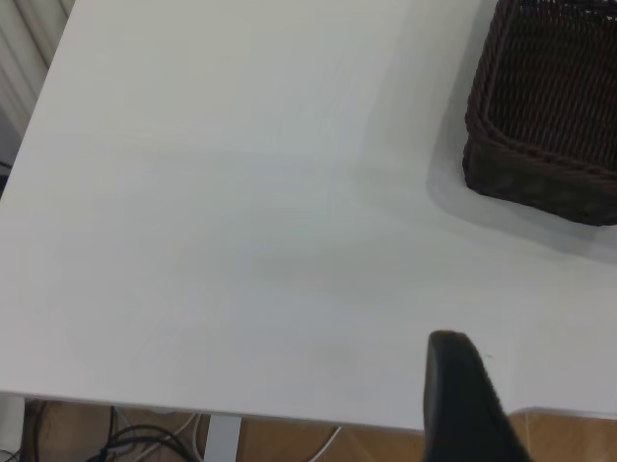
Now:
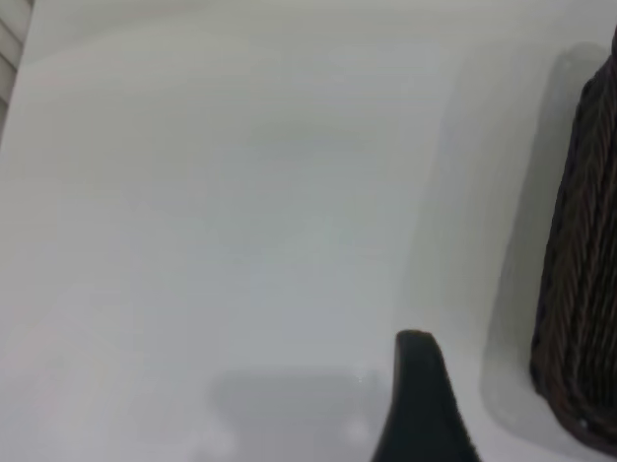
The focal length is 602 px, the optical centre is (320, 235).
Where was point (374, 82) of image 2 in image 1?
out of view
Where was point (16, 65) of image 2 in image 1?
out of view
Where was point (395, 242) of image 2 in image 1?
[365, 92]
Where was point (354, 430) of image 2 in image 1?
[331, 210]
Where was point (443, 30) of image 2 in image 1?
out of view
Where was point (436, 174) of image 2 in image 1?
[397, 51]
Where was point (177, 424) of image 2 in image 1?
[196, 201]
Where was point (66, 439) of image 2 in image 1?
[109, 208]
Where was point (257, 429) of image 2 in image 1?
[258, 206]
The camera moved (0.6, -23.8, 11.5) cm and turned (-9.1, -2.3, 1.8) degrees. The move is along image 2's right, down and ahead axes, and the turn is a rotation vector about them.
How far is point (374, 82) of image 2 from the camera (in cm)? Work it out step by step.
Match in image 1: out of view, so can't triangulate
Depth by eye ≈ 48.0 cm
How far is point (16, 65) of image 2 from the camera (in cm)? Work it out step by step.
Match in image 1: out of view, so can't triangulate
Depth by eye ≈ 50.3 cm
